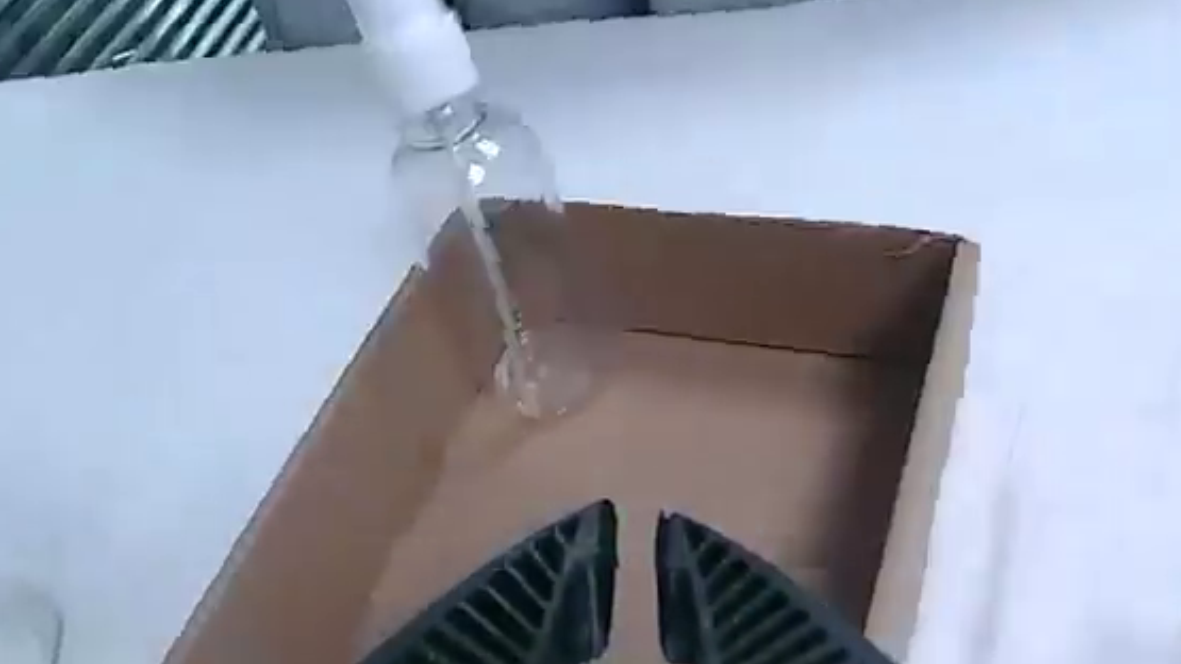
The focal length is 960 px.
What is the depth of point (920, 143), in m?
0.436
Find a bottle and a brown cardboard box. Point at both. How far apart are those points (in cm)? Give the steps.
Bottle: at (471, 164), depth: about 25.6 cm
Brown cardboard box: at (777, 396), depth: about 33.1 cm
Difference across the image: about 10.9 cm
Depth difference = 33.1 - 25.6 = 7.5 cm
Distance = sqrt(difference across the image^2 + depth difference^2) = sqrt(10.9^2 + 7.5^2) = 13.2 cm
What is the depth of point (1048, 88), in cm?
44.5
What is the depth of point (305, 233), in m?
0.459
